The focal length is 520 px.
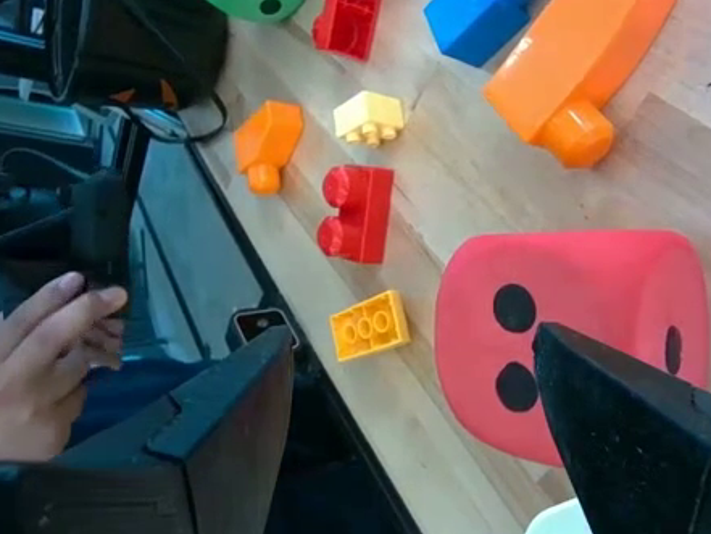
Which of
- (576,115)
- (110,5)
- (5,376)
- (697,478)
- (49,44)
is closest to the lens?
(697,478)

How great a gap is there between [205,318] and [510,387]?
8.586 feet

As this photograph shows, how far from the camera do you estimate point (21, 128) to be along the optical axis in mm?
3435

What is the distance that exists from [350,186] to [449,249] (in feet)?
0.24

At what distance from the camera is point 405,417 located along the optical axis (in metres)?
0.34

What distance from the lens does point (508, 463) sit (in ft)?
0.91

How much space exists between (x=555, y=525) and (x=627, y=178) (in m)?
0.15

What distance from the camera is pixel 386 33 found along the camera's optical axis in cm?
34.8

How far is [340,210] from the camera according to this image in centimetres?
34.1

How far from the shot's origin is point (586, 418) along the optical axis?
3.30 inches

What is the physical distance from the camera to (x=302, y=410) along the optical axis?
425 millimetres

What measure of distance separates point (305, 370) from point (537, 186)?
0.24 m

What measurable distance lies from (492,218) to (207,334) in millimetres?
2529

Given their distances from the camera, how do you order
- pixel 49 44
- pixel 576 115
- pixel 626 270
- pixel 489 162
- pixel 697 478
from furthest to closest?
pixel 49 44
pixel 489 162
pixel 576 115
pixel 626 270
pixel 697 478

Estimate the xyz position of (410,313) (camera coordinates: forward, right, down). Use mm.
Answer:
(334, 35, 30)

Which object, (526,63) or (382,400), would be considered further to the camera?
(382,400)

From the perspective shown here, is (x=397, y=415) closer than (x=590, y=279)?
No

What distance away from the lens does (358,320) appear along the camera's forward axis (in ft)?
1.12

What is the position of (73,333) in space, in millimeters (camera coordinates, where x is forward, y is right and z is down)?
(330, -175, 41)

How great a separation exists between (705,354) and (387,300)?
173mm

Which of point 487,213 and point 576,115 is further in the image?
point 487,213

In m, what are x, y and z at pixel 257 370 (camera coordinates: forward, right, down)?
(0.084, -0.016, 0.016)

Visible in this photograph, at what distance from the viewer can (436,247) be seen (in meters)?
0.32
